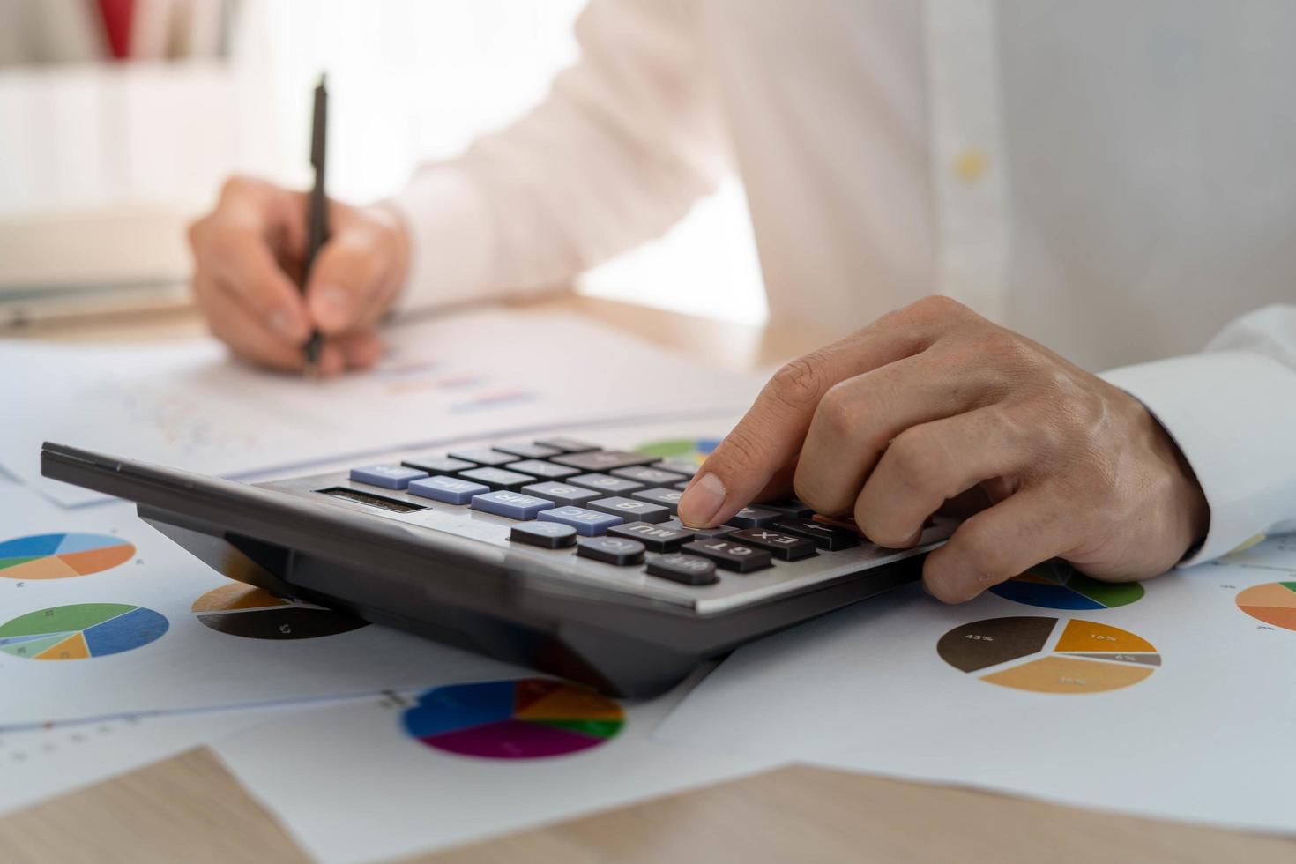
How do the black calculator and the black pen at (315, 212) compare in size? Which is bigger?
The black calculator is bigger in reality.

Tell which is farther away: the black pen at (315, 212) or the black calculator.
The black pen is more distant.

